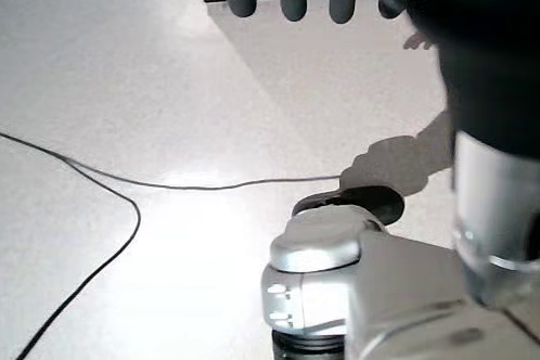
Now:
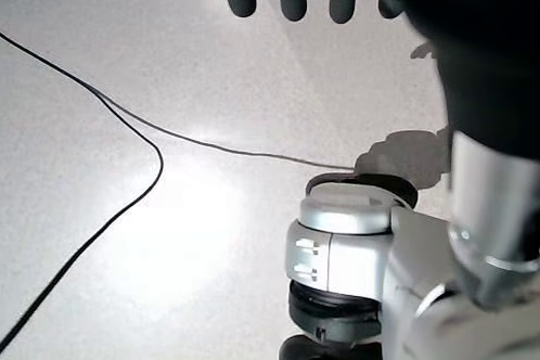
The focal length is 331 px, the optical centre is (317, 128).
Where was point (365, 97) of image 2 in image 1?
[335, 112]
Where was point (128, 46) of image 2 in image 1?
[89, 105]
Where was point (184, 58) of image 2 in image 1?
[148, 106]
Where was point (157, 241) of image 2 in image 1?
[149, 299]
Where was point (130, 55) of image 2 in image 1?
[92, 114]
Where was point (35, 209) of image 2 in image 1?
[18, 291]
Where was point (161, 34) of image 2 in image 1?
[120, 87]
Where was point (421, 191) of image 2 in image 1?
[407, 197]
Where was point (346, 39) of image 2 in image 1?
[307, 60]
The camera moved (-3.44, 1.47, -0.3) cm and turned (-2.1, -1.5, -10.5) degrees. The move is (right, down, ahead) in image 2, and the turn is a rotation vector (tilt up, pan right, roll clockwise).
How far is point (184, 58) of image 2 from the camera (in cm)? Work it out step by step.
In image 1: (148, 106)
Lens distortion: small
Without the rotation = (148, 106) rotated by (2.1, 1.5, 10.5) degrees = (166, 65)
Disparity in x = 166 - 184 = -18 px
Pixels from centre = 166 - 317 = -151 px
Depth = (focal length · move right - pixels from centre · move ahead) / disparity = (331 · (-3.44) - (-151) · (-0.3)) / (-18) = (-1138.64 - 45.3) / (-18) = -1183.94 / (-18) = 65.8 cm
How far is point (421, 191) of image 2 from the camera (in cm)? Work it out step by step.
In image 1: (407, 197)
Lens distortion: small
Without the rotation = (407, 197) rotated by (2.1, 1.5, 10.5) degrees = (403, 201)
Disparity in x = 403 - 421 = -18 px
Pixels from centre = 403 - 317 = 86 px
Depth = (focal length · move right - pixels from centre · move ahead) / disparity = (331 · (-3.44) - 86 · (-0.3)) / (-18) = (-1138.64 - (-25.8)) / (-18) = -1112.84 / (-18) = 61.8 cm
